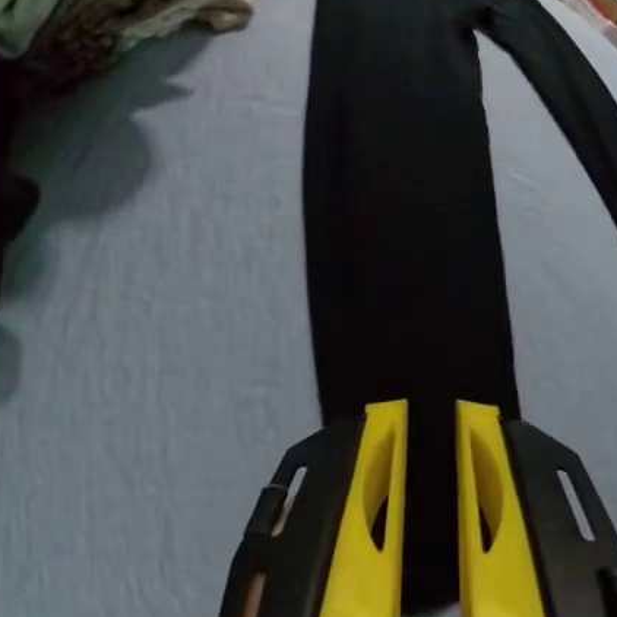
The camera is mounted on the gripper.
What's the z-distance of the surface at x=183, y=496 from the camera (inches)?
10.7
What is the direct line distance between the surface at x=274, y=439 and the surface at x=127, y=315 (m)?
0.153
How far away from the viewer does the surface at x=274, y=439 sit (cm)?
29.6
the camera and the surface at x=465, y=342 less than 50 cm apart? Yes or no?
yes
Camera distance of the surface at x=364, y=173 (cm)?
42.0
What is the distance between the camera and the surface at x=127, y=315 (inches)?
12.8
